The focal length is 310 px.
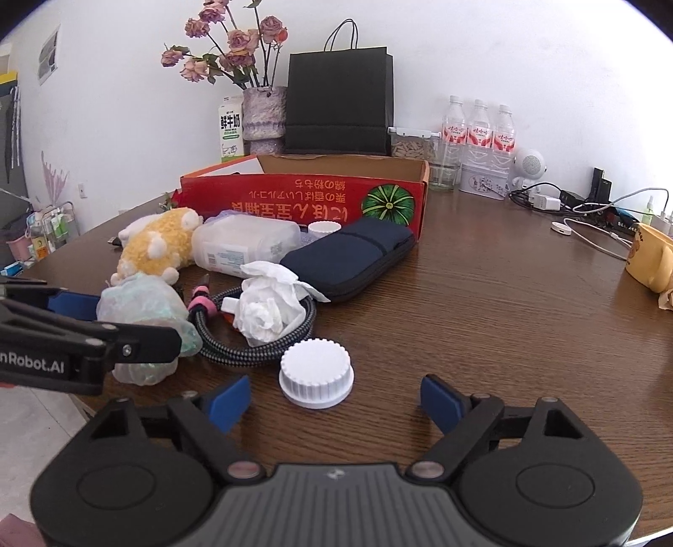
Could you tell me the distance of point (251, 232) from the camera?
0.256m

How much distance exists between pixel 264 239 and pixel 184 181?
0.781ft

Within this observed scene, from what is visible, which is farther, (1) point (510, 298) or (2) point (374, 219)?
(2) point (374, 219)

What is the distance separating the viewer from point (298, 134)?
0.698m

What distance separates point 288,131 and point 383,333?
0.683m

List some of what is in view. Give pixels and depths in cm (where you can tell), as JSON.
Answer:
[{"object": "clear plastic jar", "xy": [245, 246]}, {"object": "white cap", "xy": [315, 373], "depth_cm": 16.2}, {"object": "crumpled iridescent plastic bag", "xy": [142, 304], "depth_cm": 14.6}, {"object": "red cardboard box", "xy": [303, 198], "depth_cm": 35.4}, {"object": "braided cable", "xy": [254, 355]}, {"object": "navy pouch", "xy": [353, 257], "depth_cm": 25.3}]

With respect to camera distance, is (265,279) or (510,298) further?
(510,298)

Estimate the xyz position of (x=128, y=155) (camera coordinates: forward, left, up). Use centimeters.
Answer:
(101.8, 90.4, 64.0)

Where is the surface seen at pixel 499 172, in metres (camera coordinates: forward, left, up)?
(0.573, -0.354, 0.286)

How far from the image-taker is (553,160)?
0.610m

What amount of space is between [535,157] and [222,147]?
83.8 centimetres

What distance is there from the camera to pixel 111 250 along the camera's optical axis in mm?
357

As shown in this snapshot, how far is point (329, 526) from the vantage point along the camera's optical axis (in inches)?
1.62

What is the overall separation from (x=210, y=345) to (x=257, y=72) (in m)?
0.750

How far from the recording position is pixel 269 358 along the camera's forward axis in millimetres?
177

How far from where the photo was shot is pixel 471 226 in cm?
42.1

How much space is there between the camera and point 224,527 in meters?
0.038

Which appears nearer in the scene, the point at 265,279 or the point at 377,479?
the point at 377,479
